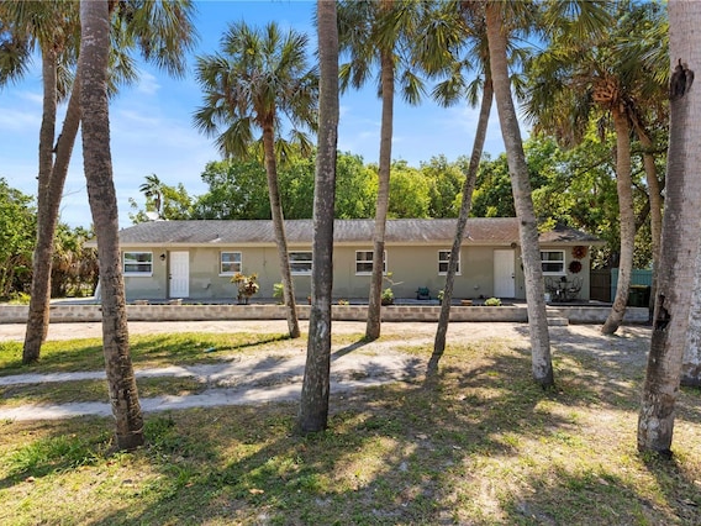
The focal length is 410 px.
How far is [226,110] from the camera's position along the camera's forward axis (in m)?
9.80

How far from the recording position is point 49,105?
8206 mm

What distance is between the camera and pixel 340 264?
17.9 m

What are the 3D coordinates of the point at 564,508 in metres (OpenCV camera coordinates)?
(1.69, 1.94, 3.29)

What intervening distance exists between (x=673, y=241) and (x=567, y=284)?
1438cm

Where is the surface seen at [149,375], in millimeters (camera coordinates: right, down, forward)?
(-3538, 1988, 7019)

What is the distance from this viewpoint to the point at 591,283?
62.6ft

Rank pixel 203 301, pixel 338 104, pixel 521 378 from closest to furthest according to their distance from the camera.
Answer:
1. pixel 338 104
2. pixel 521 378
3. pixel 203 301

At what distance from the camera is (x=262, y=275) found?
58.8 ft

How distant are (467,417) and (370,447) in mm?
1566

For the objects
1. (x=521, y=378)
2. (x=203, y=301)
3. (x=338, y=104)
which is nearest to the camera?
(x=338, y=104)

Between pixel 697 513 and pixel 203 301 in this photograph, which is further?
pixel 203 301

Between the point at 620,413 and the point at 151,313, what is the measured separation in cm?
1310

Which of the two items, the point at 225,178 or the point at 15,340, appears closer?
the point at 15,340

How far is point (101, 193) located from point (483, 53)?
7914mm

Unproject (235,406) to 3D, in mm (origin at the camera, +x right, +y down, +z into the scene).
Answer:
(-1612, 2000, 5591)

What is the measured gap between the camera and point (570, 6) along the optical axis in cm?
641

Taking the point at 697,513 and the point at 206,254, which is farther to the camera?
the point at 206,254

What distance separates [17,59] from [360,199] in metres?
24.2

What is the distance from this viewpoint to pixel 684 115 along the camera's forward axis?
4045mm

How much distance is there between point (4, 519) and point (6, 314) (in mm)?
12973

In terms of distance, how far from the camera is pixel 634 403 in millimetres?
5879

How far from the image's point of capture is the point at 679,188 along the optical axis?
4.05m
